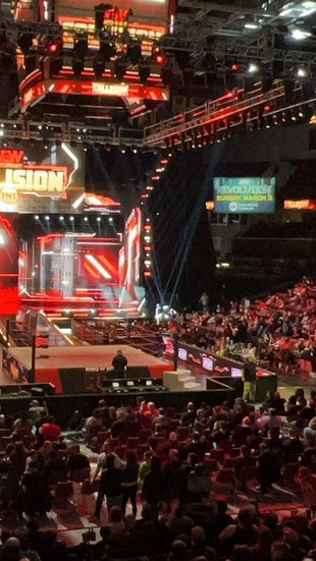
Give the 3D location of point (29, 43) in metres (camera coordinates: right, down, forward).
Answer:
(-2.20, -4.06, 12.86)

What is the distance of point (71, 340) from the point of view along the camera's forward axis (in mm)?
23651

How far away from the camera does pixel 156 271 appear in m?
32.1

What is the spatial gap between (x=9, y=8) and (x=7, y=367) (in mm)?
10093

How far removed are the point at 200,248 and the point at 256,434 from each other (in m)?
21.4

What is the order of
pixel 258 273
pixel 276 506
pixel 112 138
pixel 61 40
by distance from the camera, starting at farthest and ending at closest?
pixel 258 273 → pixel 112 138 → pixel 61 40 → pixel 276 506

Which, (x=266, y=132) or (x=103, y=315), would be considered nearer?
(x=103, y=315)

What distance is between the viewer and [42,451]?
10.7m

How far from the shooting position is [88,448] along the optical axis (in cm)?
1389

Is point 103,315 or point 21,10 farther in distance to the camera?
point 103,315

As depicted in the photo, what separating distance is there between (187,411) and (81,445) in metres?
2.05

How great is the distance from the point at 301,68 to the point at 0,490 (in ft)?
33.1

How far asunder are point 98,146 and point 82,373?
15.3m

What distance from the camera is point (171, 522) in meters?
7.60

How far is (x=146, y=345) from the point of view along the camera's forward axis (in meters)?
24.3

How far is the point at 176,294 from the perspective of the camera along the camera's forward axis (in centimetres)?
3296

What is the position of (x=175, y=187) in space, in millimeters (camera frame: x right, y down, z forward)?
(752, -3993, 33050)

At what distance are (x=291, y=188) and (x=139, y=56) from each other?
22.1 m

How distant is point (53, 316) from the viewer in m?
29.0

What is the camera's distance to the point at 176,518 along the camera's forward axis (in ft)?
25.0

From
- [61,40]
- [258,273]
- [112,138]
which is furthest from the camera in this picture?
[258,273]

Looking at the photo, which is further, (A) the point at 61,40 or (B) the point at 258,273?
(B) the point at 258,273

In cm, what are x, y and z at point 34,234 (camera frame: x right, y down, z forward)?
(-510, -190, 3149)
